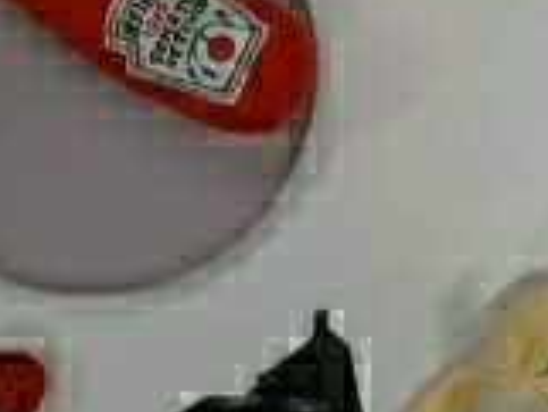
Tell me the distance between the camera and pixel (x=216, y=246). No need to be exact. Reply in plain English.
=> From the viewpoint of this photo, pixel (x=216, y=246) is 568 mm away.
How far apart, point to point, are pixel (x=202, y=32) and pixel (x=216, y=294)? No need to be exact. Reply in plain English.
=> Pixel (x=216, y=294) lies at a distance from pixel (x=202, y=32) of about 148 mm.
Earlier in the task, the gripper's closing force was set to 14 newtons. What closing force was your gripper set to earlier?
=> 14 newtons
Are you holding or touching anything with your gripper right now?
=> Nothing that can be seen
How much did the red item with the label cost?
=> Can't tell from the photo
Tell me how far it is between the spot near (x=519, y=383) and pixel (x=495, y=233). No need to be exact. Reply in plain English.
=> The vector from the spot near (x=519, y=383) to pixel (x=495, y=233) has a length of 82 mm.
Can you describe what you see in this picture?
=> A red Heinz tomato ketchup bottle lies on a round greyish-purple surface like a plate, with a black pointed shape, part of a red object and something pale yellow along the bottom of the view.
